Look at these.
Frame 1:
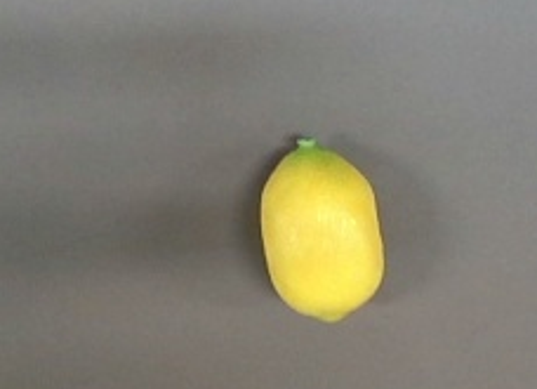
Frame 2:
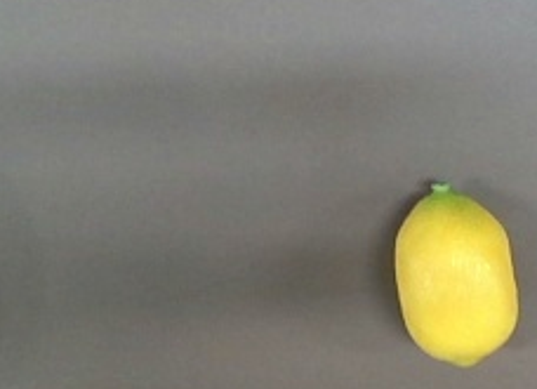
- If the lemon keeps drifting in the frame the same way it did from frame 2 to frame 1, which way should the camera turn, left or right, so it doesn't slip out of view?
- left
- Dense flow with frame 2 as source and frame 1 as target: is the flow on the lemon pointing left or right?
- left
